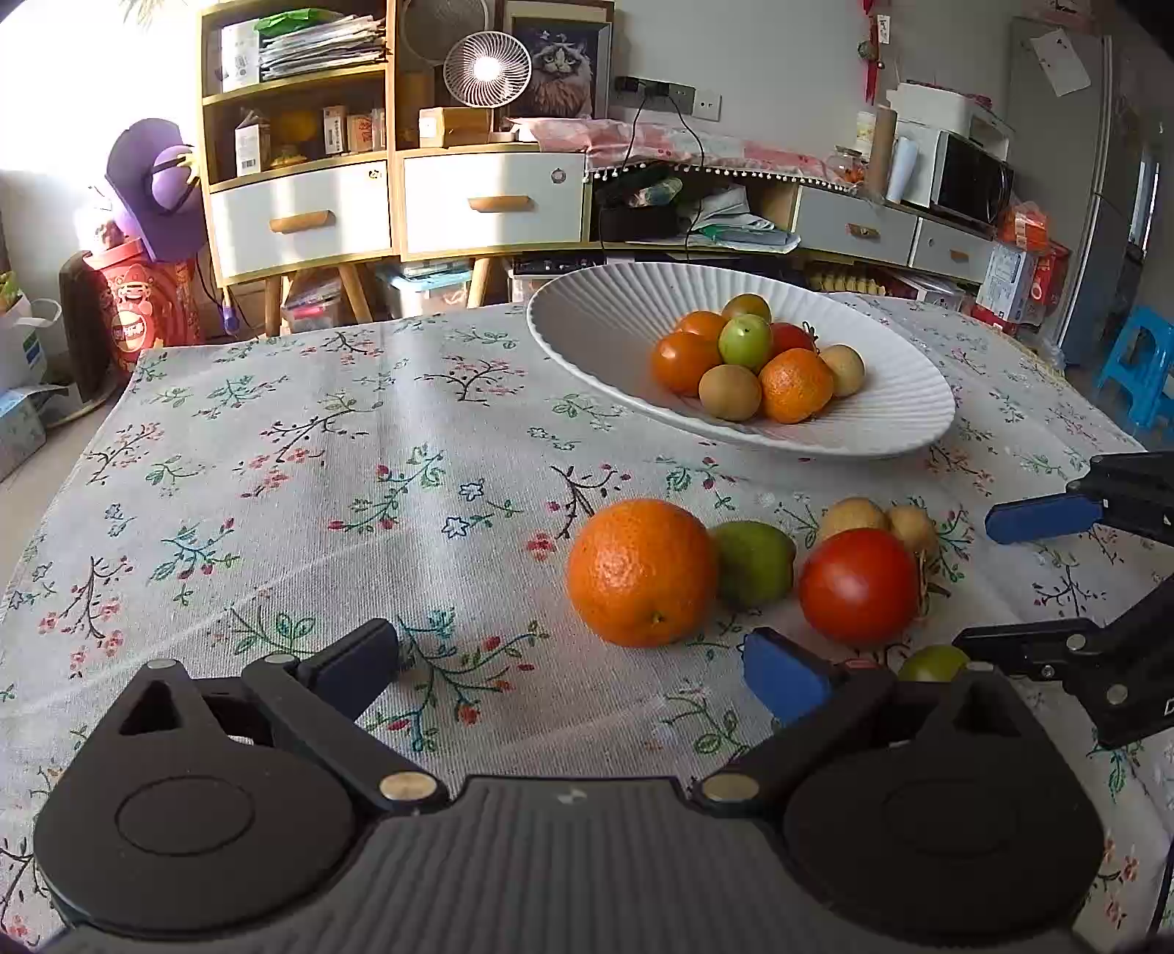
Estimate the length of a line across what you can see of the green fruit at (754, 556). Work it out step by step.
Actual size ≈ 2.6 cm
Edges: (749, 520), (762, 606)
Size in pixels = √((762 − 749)² + (606 − 520)²) = 87 px
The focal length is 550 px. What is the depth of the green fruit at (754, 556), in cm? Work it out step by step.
Distance from the camera = focal length × actual size / size in pixels = 550 × 2.6 / 87 = 16.4 cm
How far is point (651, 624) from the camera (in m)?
0.136
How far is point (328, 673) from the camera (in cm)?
9.9
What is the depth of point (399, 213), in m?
0.896
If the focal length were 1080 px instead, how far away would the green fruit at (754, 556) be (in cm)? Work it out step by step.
Distance from the camera = focal length × actual size / size in pixels = 1080 × 2.6 / 87 = 32.3 cm
